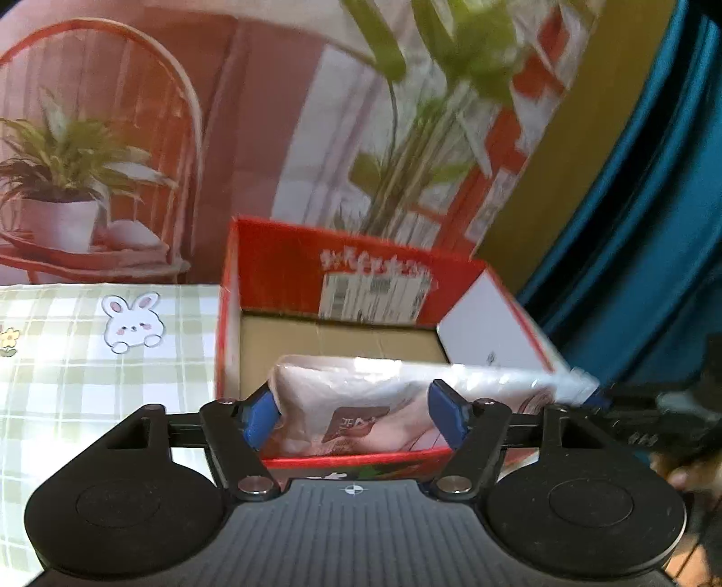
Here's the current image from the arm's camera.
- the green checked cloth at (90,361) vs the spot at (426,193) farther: The spot at (426,193).
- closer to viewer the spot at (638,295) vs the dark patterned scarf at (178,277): No dark patterned scarf in view.
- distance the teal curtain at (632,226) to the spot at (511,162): 0.358 m.
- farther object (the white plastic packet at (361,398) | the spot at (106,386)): The spot at (106,386).
